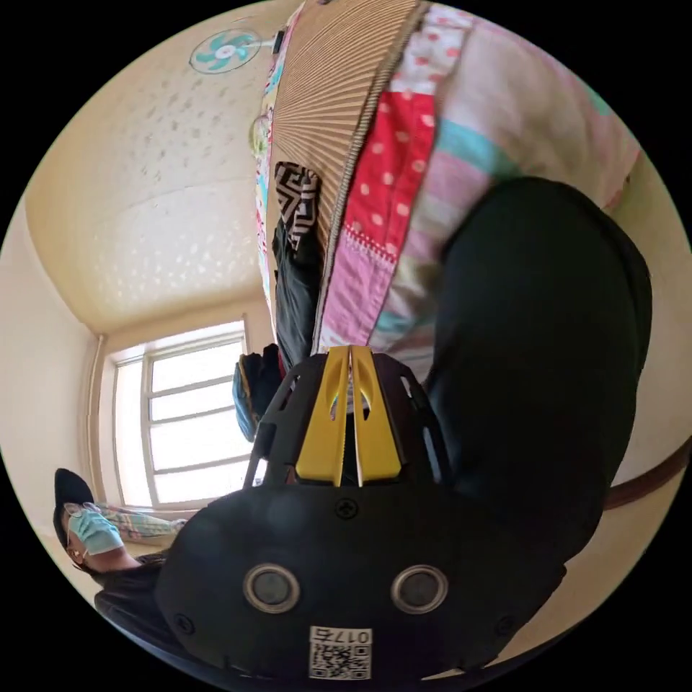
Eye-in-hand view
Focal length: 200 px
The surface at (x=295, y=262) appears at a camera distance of 23 cm.
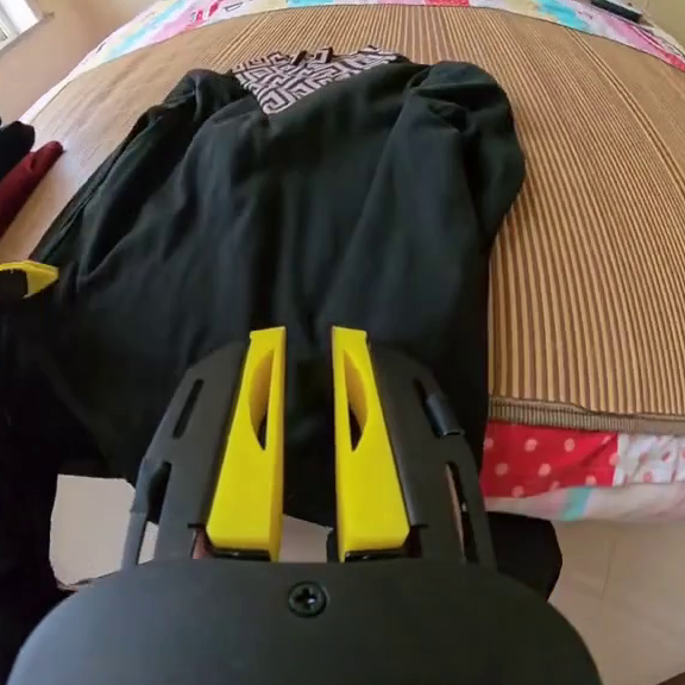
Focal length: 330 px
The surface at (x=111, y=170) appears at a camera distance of 32 cm.
